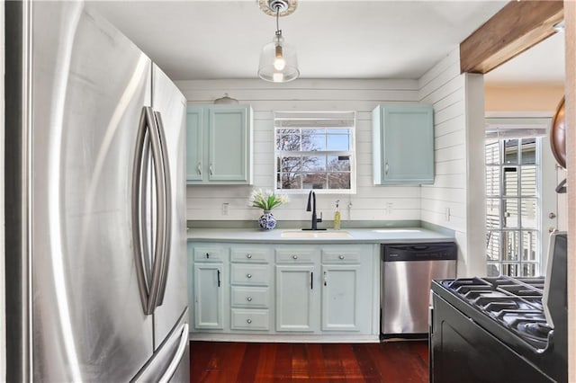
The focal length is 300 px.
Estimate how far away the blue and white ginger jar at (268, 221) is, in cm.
295.7
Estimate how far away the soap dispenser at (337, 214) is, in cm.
308.4
